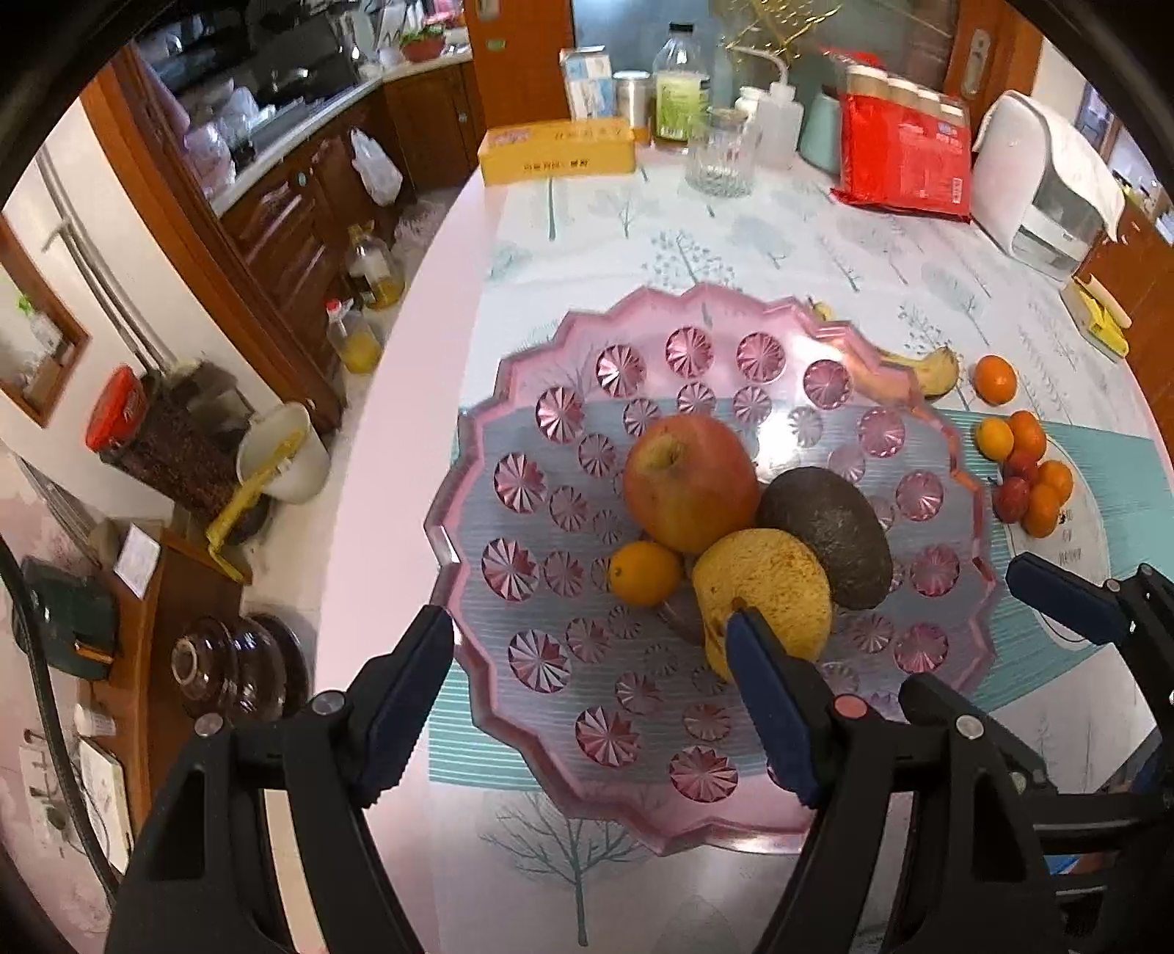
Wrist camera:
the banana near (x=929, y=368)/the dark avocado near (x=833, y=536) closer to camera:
the dark avocado
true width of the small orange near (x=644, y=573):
1.3 in
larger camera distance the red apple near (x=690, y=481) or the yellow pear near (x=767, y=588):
the red apple
